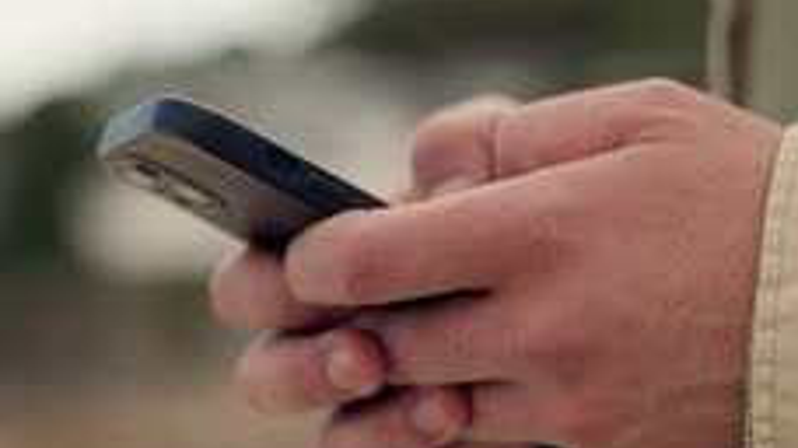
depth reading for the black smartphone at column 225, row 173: 23.5 inches.
